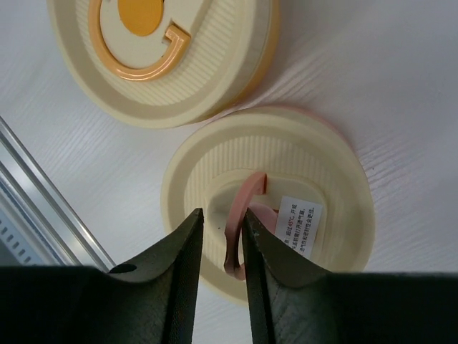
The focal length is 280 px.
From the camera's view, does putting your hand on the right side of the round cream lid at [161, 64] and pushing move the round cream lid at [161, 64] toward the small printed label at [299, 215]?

No.

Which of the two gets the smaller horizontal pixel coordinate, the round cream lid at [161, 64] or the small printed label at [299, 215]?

The round cream lid.

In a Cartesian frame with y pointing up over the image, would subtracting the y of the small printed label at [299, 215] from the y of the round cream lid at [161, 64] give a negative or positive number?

Positive.

